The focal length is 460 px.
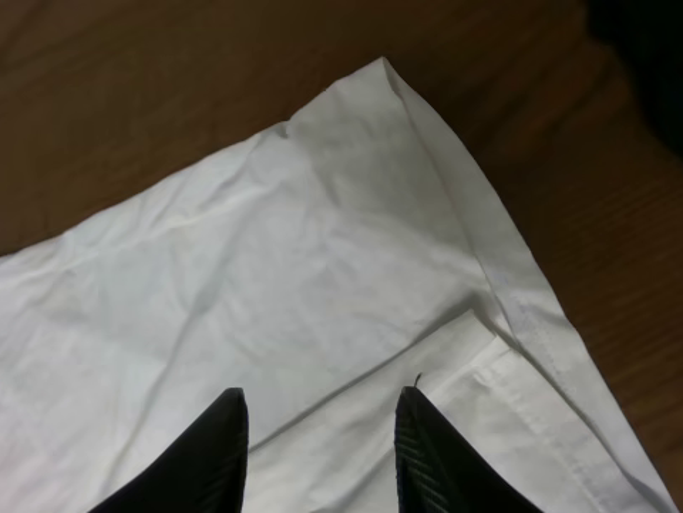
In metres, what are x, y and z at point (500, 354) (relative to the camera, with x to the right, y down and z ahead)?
(0.078, 0.048, 0.231)

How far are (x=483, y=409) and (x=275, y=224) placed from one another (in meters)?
0.15

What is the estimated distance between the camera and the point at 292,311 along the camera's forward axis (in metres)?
0.26

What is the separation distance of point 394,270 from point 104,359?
0.19 meters

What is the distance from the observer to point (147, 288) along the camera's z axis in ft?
0.94

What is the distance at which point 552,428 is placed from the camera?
0.22 meters

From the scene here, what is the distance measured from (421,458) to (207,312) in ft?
0.72

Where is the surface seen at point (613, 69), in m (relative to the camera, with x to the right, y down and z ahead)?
(0.142, -0.098, 0.245)

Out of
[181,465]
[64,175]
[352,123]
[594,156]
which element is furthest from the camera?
[64,175]

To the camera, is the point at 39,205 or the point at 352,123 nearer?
the point at 352,123

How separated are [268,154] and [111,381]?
0.17m

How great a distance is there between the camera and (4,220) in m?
0.32

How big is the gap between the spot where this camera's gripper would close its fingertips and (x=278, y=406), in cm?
16.9

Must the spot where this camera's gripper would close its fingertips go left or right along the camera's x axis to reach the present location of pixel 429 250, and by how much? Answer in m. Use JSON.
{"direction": "right", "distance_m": 0.051}

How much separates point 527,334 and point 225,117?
0.22 metres

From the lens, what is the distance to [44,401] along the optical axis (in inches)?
11.39

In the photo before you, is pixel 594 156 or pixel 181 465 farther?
pixel 594 156

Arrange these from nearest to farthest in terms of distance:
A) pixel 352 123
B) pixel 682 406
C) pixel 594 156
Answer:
pixel 682 406, pixel 594 156, pixel 352 123

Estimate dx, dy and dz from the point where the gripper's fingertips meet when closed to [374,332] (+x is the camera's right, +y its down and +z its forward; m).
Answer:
(0.022, 0.006, 0.154)

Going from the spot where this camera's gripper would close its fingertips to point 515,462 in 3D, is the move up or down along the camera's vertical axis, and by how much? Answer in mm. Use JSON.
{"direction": "down", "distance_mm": 64}

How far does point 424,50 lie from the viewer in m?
0.27

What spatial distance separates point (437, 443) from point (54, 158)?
349 millimetres

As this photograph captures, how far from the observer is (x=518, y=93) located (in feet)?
0.83

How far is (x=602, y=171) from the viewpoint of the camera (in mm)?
238

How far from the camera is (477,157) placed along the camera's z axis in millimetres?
254

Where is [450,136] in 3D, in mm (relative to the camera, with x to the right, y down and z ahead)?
(60, -66, 256)
